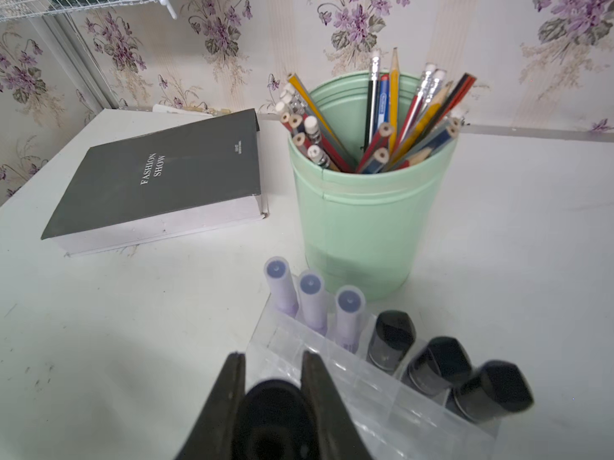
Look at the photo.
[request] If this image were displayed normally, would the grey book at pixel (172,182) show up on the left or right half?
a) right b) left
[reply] b) left
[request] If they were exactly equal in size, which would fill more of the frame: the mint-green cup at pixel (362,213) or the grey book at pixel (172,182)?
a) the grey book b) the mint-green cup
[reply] b) the mint-green cup
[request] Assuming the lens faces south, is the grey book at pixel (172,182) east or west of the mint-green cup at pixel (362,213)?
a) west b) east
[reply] b) east
